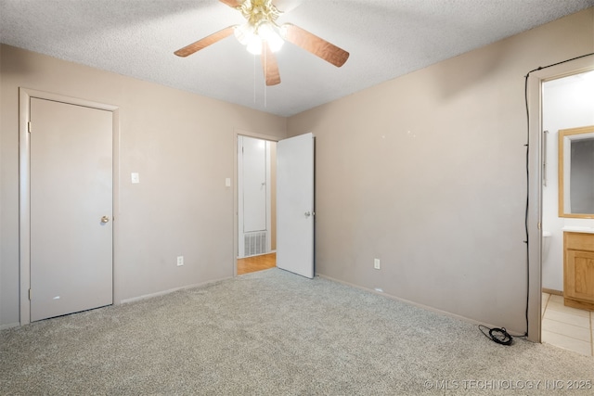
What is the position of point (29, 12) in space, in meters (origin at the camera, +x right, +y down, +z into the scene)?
(-1.88, -1.30, 1.83)

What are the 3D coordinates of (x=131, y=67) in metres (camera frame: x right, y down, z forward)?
(-1.66, -1.31, 2.62)

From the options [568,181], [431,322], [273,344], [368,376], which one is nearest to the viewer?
[368,376]

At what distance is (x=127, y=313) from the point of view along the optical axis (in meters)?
2.54

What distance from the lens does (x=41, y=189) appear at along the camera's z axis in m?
2.37

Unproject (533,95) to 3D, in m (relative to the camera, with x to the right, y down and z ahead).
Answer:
(1.83, -0.80, 2.03)

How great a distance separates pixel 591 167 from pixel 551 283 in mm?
1392

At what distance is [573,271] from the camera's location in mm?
2709

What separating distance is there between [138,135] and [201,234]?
4.45 ft

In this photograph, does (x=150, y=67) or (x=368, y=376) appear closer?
(x=368, y=376)

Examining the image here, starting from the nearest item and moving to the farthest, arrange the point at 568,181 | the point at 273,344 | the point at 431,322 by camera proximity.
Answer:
the point at 273,344 → the point at 431,322 → the point at 568,181

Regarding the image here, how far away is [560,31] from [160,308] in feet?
13.6

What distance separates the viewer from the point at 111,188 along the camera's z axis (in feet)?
8.99

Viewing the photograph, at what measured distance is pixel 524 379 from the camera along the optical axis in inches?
63.8

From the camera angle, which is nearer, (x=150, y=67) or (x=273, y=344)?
(x=273, y=344)

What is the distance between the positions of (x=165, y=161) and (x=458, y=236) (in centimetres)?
322

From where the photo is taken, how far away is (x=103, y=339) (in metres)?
2.07

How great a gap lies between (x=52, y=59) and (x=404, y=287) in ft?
13.5

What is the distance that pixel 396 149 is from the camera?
9.43ft

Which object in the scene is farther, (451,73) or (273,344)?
(451,73)

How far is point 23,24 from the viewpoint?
6.44ft

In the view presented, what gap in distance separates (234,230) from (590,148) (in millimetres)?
4337

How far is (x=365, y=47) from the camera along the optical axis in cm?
228
